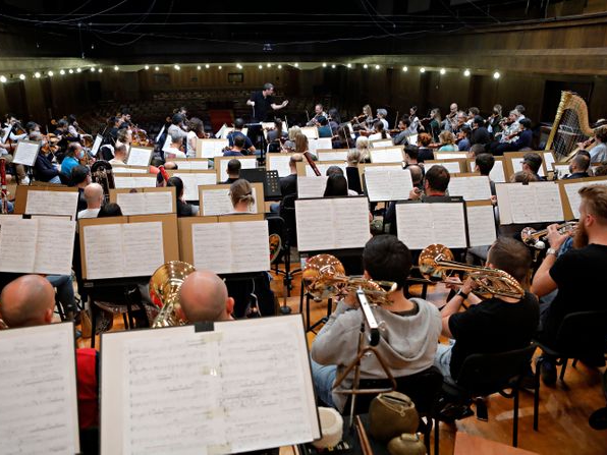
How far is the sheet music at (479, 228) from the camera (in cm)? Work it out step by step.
Endpoints: (481, 205), (481, 246)
True span ≈ 39.5 cm
Span in pixels = 246 - 205 = 41 px
Focal length ≈ 450 px
Depth = focal length · true span / span in pixels = 450 · 39.5 / 41 = 433.5 cm
